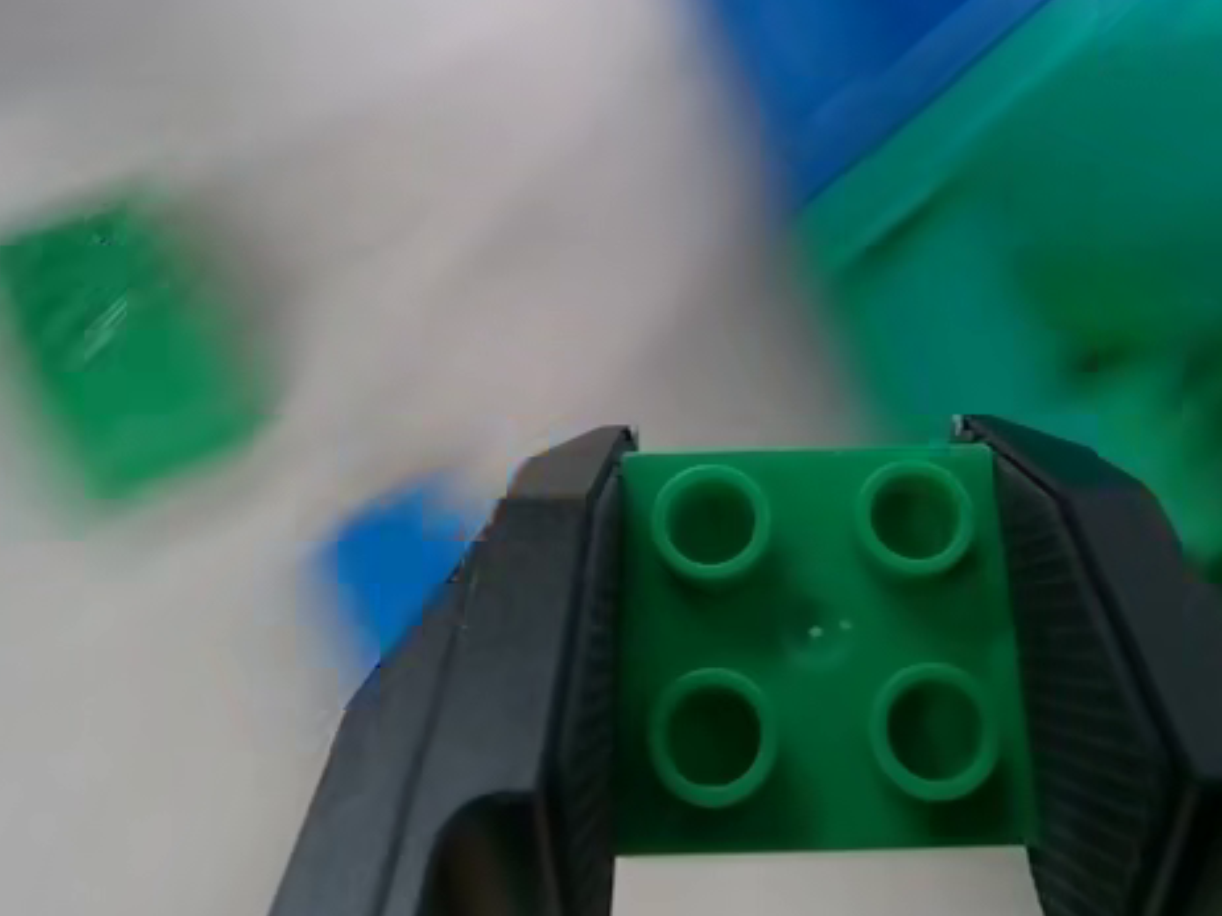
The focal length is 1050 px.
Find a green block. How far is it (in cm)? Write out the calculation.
Location: (816, 611)
Endpoints: (812, 454), (825, 847)
Size in pixels = √((825 - 812)² + (847 - 454)²) = 393 px
True size ≈ 2.9 cm
Distance = focal length · true size / size in pixels = 1050 · 2.9 / 393 = 7.7 cm
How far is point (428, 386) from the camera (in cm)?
20.1
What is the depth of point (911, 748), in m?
0.077
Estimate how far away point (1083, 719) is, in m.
0.065
